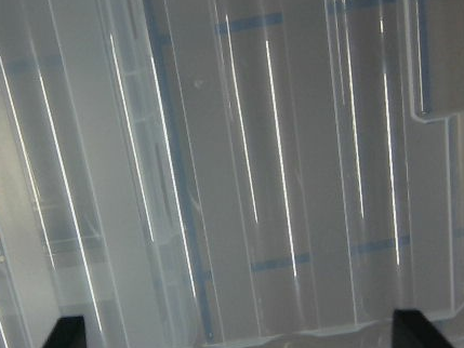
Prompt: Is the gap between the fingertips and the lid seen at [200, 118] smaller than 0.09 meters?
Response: No.

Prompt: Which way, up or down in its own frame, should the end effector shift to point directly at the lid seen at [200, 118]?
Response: Up.

